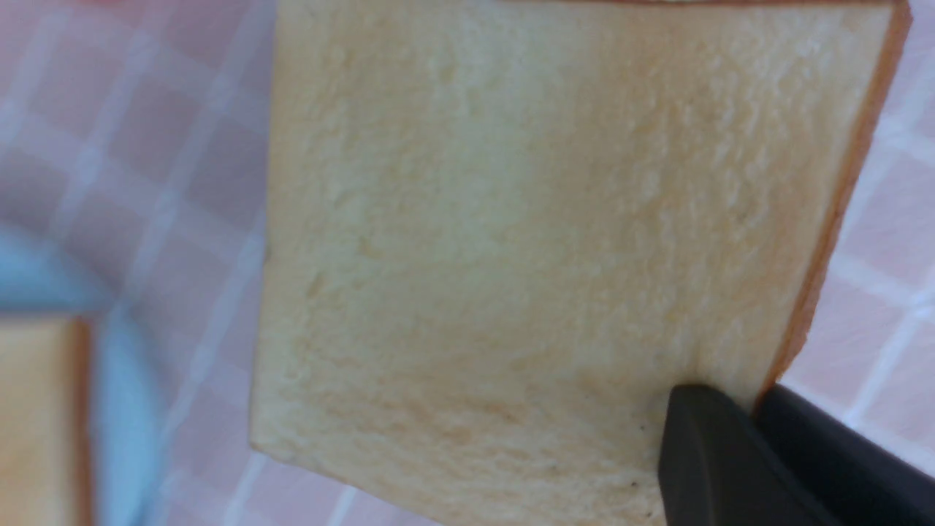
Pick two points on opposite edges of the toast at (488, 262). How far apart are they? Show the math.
Actual size ≈ 9.6 cm
Edges: (265, 262), (827, 262)
Size in pixels = 827 − 265 = 562 px
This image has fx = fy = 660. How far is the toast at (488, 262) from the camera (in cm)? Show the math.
Distance = focal length × actual size / size in pixels = 660 × 9.6 / 562 = 11.3 cm
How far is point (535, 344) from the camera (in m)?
0.116
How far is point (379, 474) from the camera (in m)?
0.125
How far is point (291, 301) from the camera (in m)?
0.123
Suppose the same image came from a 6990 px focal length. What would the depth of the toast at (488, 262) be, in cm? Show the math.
Distance = focal length × actual size / size in pixels = 6990 × 9.6 / 562 = 119.4 cm
